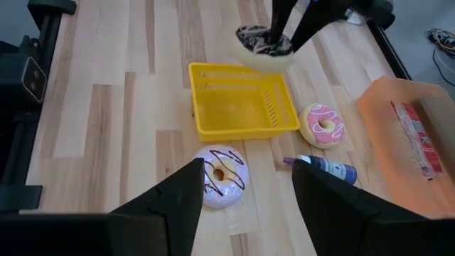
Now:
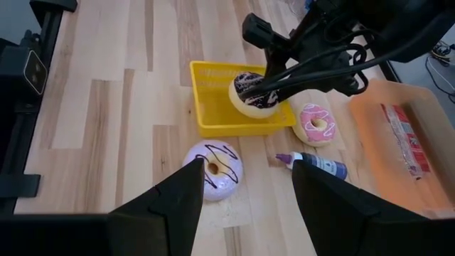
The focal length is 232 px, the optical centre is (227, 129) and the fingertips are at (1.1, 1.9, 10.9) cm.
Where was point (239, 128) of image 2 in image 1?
[241, 133]
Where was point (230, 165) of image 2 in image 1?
[237, 171]
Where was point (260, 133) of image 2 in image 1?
[266, 136]
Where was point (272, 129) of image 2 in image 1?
[277, 132]
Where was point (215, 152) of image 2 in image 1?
[221, 158]
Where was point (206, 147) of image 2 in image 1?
[211, 153]
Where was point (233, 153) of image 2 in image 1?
[239, 158]
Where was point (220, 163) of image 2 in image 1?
[226, 169]
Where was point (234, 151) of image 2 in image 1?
[240, 156]
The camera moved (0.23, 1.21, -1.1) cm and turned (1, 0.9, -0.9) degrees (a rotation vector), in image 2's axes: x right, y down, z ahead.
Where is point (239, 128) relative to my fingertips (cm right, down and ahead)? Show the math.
Same point in image 1: (241, 133)
Lens distortion: small
Corrected for the turn = (241, 133) rotated by (-1, -0.9, 0.9) degrees = (237, 137)
Shift in y = 137 - 128 = 9 px, too small to triangulate
Estimated depth ≈ 33.6 cm
Right of the camera = (x - centre x) × depth / focal length = (239 - 227) × 33.6 / 232 = 1.7 cm
Down from the camera = (y - centre y) × depth / focal length = (128 - 129) × 33.6 / 232 = -0.1 cm
Offset = (right, down, depth) - fingertips = (1.7, -0.1, 33.6) - (1.1, 1.9, 10.9) = (0.6, -2.0, 22.7) cm
Is that point where the fingertips would close? no
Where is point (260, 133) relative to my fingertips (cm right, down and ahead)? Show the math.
Same point in image 1: (266, 136)
Lens distortion: small
Corrected for the turn = (266, 136) rotated by (-1, -0.9, 0.9) degrees = (262, 141)
Shift in y = 141 - 133 = 8 px, too small to triangulate
Estimated depth ≈ 37.2 cm
Right of the camera = (x - centre x) × depth / focal length = (260 - 227) × 37.2 / 232 = 5.3 cm
Down from the camera = (y - centre y) × depth / focal length = (133 - 129) × 37.2 / 232 = 0.6 cm
Offset = (right, down, depth) - fingertips = (5.3, 0.6, 37.2) - (1.1, 1.9, 10.9) = (4.2, -1.3, 26.3) cm
Is that point where the fingertips would close? no
